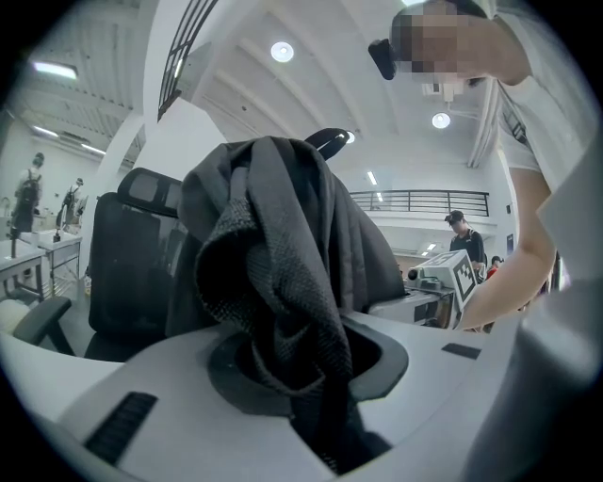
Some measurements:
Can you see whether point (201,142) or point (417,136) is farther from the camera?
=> Point (417,136) is farther.
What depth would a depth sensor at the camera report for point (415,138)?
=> Somewhere near 3.27 m.
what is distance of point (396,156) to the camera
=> Approximately 4.28 m.
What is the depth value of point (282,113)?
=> 4.26 m from the camera.
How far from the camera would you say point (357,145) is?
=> Depth: 4.81 m.
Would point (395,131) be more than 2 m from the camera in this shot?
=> yes
